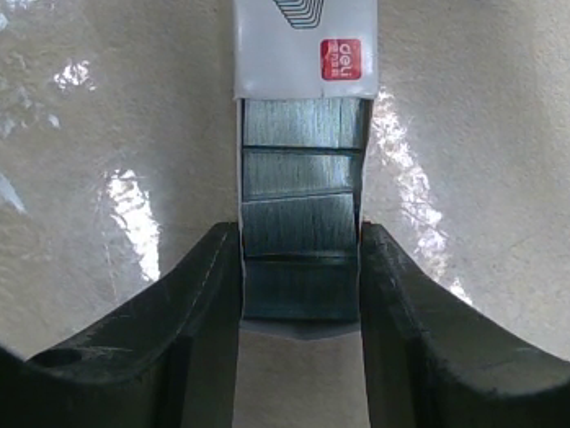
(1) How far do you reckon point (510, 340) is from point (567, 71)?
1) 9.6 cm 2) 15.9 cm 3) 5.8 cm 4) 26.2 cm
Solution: 1
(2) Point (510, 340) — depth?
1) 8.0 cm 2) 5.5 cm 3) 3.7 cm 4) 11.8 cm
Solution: 1
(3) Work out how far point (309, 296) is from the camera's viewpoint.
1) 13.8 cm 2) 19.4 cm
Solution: 1
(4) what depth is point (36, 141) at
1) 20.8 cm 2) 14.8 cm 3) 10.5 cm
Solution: 2
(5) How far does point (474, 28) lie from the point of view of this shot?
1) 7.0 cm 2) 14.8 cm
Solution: 2
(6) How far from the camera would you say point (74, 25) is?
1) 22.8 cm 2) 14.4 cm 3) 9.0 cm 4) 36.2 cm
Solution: 2
